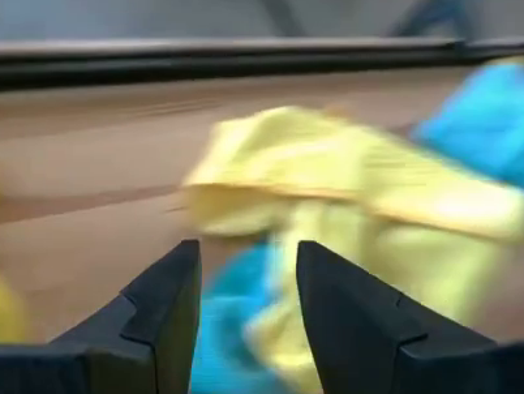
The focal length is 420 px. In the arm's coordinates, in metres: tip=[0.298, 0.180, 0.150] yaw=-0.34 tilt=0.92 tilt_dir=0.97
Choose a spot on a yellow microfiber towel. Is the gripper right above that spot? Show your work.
Yellow microfiber towel: at (304, 176)
Spot straight below the gripper: (145, 357)
Gap right in the picture: about 0.086 m
Gap up in the picture: about 0.107 m
Picture right, in the arm's axes = (cos(yaw), sin(yaw)) = (cos(-0.34), sin(-0.34)) = (0.943, -0.333)
Picture up, in the arm's axes = (-sin(yaw), cos(yaw)) = (0.333, 0.943)
Move = gap right * picture right + gap up * picture up = 0.086 * (0.943, -0.333) + 0.107 * (0.333, 0.943) = (0.117, 0.072) m
New position = tip + move = (0.298, 0.180) + (0.117, 0.072) = (0.415, 0.252) m
Length of the move = sqrt(0.117^2 + 0.072^2) = 0.137 m
Lined up (within 0.02 m)? 0.137 >= 0.02, so no
